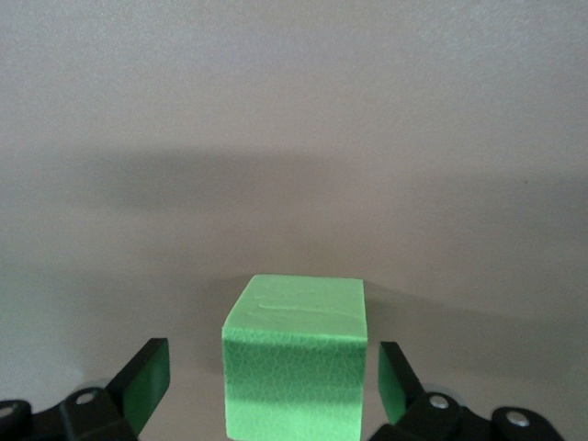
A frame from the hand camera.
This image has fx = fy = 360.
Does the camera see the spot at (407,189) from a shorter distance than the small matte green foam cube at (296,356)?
No
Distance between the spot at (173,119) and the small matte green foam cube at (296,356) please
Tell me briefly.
About 12.6 cm apart.
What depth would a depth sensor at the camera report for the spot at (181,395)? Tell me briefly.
The camera is 23.8 cm from the spot at (181,395).
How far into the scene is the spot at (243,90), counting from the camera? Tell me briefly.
The camera is 16.6 cm from the spot at (243,90).
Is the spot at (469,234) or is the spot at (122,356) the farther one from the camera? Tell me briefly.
I'd go with the spot at (122,356).
